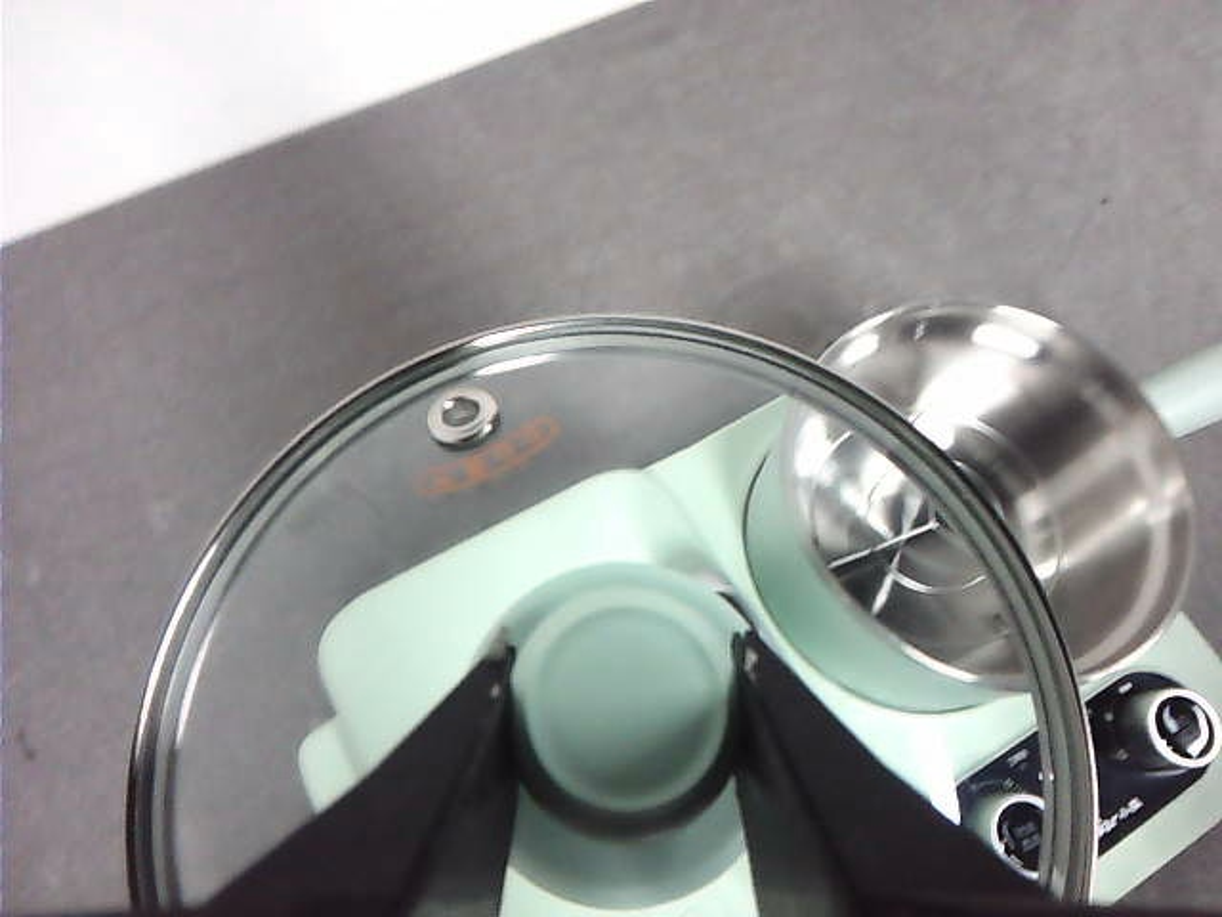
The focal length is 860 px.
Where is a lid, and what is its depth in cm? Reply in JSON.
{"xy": [566, 520], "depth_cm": 37.0}
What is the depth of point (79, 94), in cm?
44.9
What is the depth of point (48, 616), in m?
0.425
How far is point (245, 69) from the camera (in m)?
0.490
